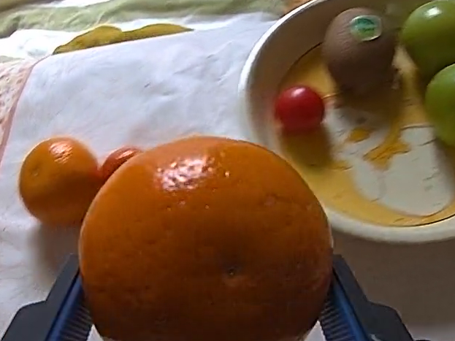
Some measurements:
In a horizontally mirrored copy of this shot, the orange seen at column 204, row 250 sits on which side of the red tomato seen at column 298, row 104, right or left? right
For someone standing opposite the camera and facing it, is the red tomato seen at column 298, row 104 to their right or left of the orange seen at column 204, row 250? left
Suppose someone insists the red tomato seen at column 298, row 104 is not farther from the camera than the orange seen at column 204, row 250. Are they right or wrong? wrong
